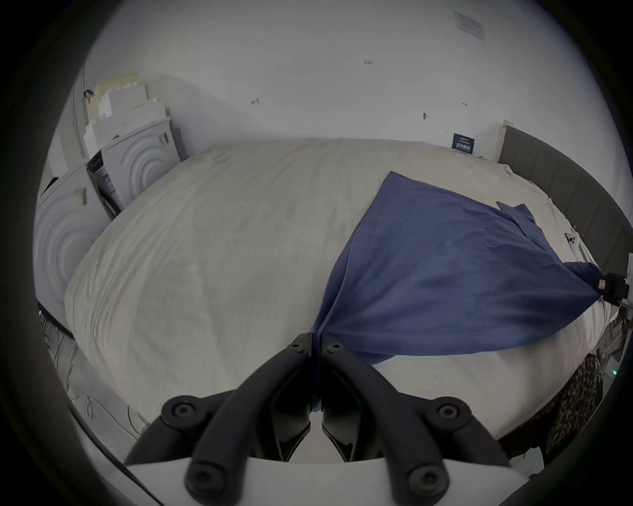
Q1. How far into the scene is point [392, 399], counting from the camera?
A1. 4.9 cm

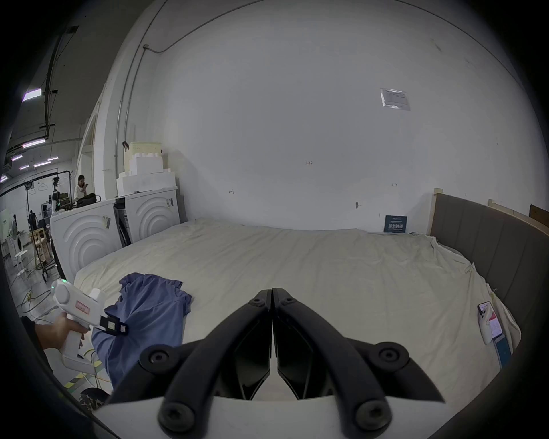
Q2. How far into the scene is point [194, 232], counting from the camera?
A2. 108.0 cm

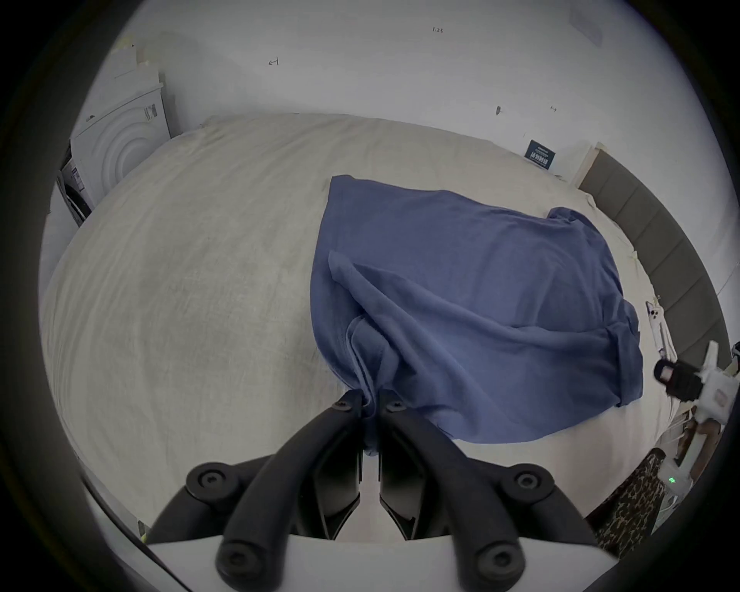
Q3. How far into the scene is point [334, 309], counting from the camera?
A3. 18.0 cm

